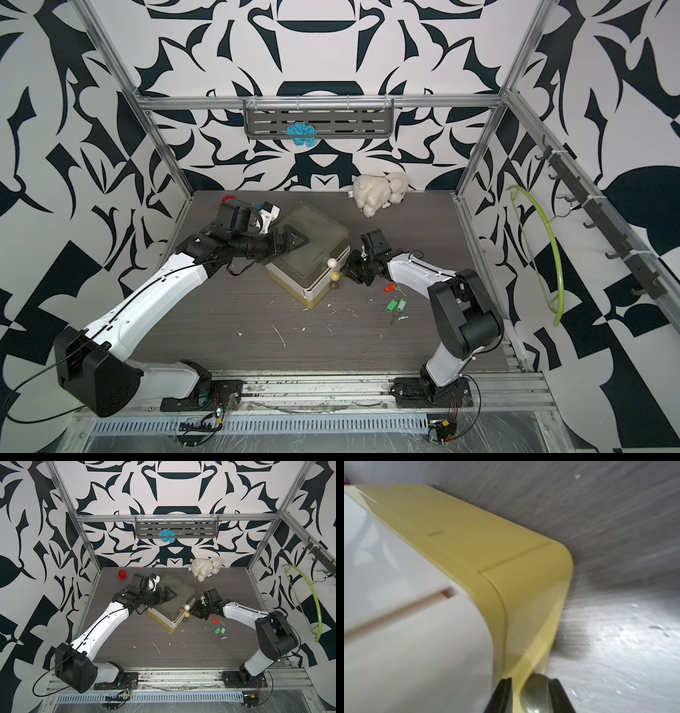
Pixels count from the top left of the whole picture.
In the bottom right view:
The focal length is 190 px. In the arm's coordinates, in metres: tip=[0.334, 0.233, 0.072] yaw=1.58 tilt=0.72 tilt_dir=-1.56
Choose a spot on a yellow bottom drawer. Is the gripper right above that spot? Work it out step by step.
Yellow bottom drawer: at (527, 592)
Going straight down, the gripper lands at: (587, 628)
Gap right in the image ≈ -0.014 m
Gap up in the image ≈ 0.043 m
Image right, in the arm's axes = (cos(yaw), sin(yaw)) = (cos(1.58), sin(1.58)) = (-0.009, 1.000)
Image up, in the arm's axes = (-sin(yaw), cos(yaw)) = (-1.000, -0.009)
Move = gap right × image right + gap up × image up = -0.014 × (-0.009, 1.000) + 0.043 × (-1.000, -0.009) = (-0.043, -0.014) m
Target = tip + move = (0.334, 0.233) + (-0.043, -0.014) = (0.291, 0.219) m
Distance to move = √((-0.043)² + (-0.014)²) = 0.045 m
Lined up (within 0.02 m)? 0.045 ≥ 0.02, so no
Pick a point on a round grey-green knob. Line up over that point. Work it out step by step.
Round grey-green knob: at (534, 698)
Going straight down, the gripper lands at: (587, 628)
Gap right in the image ≈ -0.010 m
Gap up in the image ≈ -0.033 m
Image right, in the arm's axes = (cos(yaw), sin(yaw)) = (cos(1.58), sin(1.58)) = (-0.009, 1.000)
Image up, in the arm's axes = (-sin(yaw), cos(yaw)) = (-1.000, -0.009)
Move = gap right × image right + gap up × image up = -0.010 × (-0.009, 1.000) + (-0.033) × (-1.000, -0.009) = (0.033, -0.010) m
Target = tip + move = (0.334, 0.233) + (0.033, -0.010) = (0.367, 0.223) m
Distance to move = √(0.033² + (-0.010)²) = 0.034 m
Lined up to begin with (within 0.02 m)? 0.034 ≥ 0.02, so no
